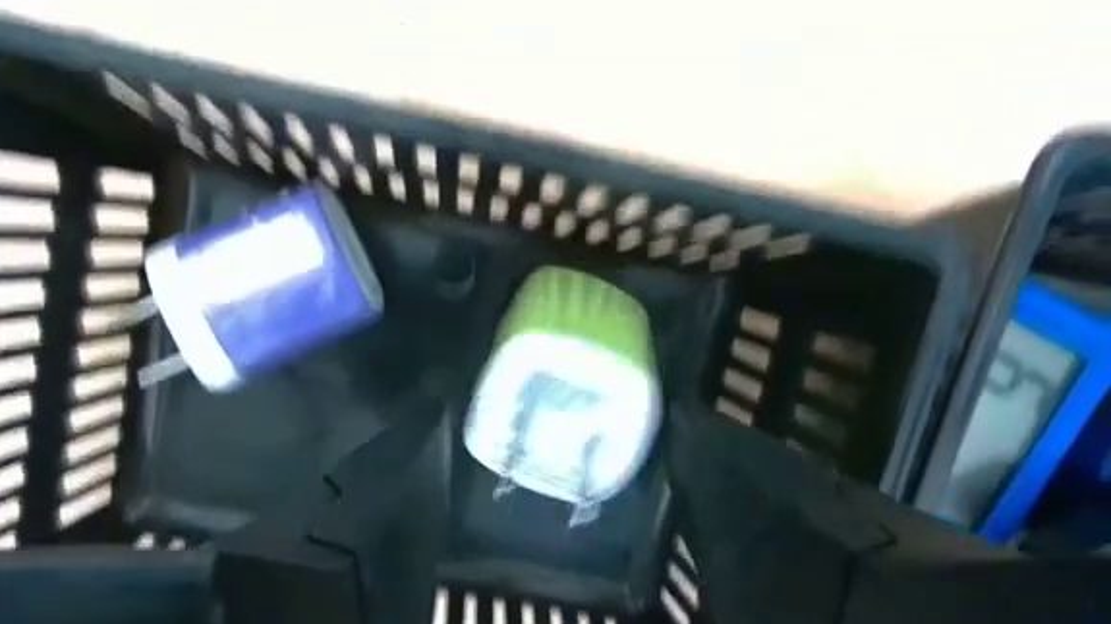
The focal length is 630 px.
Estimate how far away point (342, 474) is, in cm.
7.5
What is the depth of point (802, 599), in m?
0.066
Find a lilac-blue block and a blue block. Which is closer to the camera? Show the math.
Lilac-blue block: at (250, 294), depth ≈ 11.9 cm
Blue block: at (1032, 398), depth ≈ 15.8 cm
Comparison: 11.9 < 15.8
Closer to the camera: lilac-blue block
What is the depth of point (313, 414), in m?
0.149
